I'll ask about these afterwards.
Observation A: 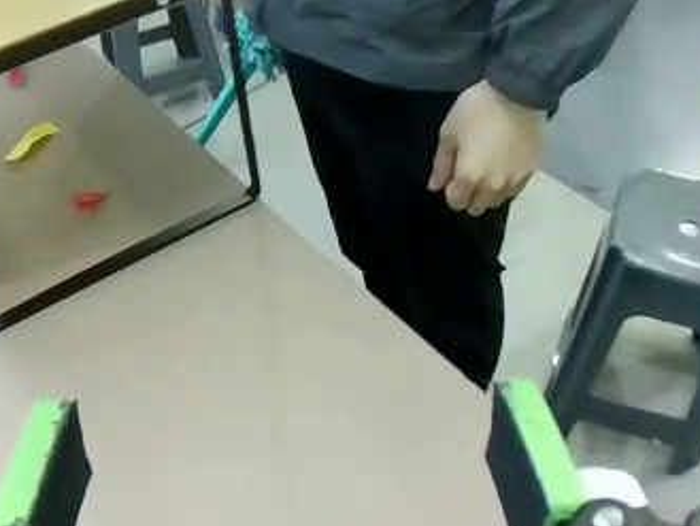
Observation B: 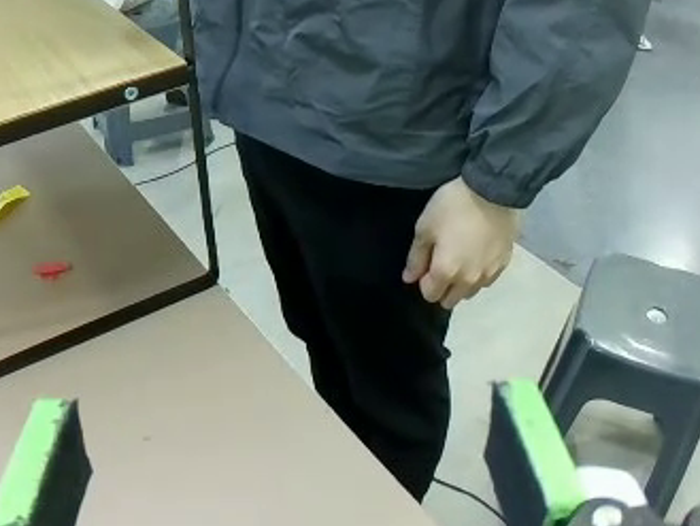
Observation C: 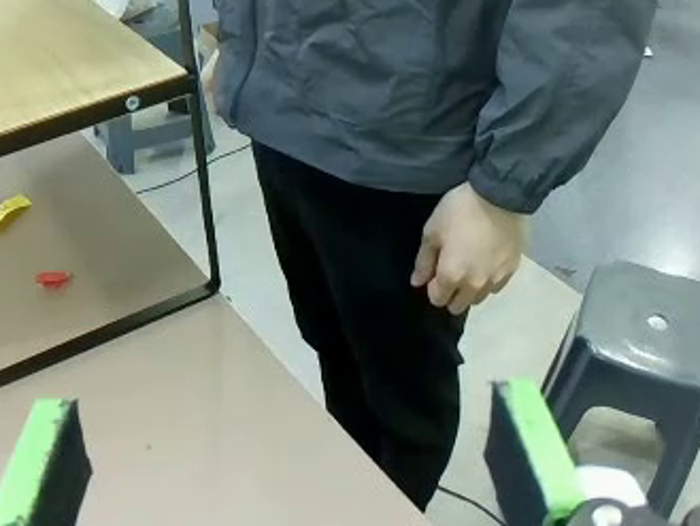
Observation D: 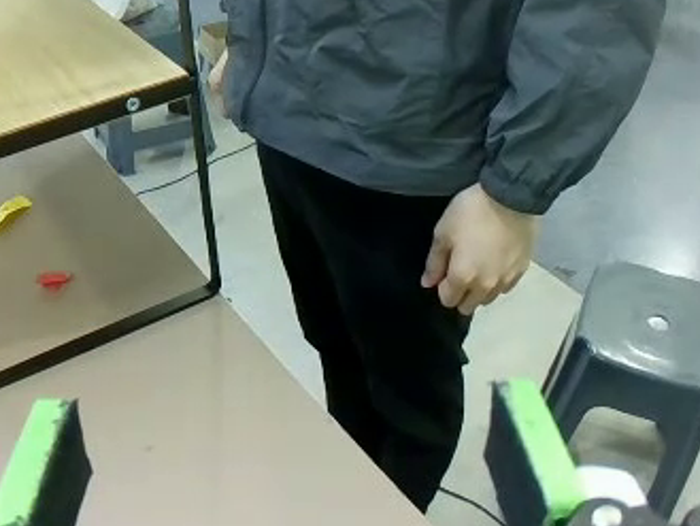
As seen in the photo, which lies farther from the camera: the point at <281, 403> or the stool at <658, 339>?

the stool at <658, 339>

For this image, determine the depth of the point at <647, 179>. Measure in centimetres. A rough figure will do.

~215 cm

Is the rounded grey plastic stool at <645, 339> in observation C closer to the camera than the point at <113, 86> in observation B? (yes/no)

no

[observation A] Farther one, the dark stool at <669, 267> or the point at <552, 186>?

the point at <552, 186>

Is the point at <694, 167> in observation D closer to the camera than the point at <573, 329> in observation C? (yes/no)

no

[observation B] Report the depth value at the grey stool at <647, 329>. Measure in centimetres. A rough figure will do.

~111 cm

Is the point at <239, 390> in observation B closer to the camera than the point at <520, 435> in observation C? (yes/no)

no

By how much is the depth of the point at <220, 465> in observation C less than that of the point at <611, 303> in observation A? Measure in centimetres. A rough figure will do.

72 cm

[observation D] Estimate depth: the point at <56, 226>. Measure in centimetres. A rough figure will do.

~57 cm

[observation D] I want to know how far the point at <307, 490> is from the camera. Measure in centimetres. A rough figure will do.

~39 cm

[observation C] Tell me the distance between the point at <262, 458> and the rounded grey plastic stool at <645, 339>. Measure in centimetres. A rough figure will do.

~85 cm

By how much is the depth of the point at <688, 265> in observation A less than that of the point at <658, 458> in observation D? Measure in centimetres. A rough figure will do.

25 cm

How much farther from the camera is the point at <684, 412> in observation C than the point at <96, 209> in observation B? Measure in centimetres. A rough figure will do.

47 cm

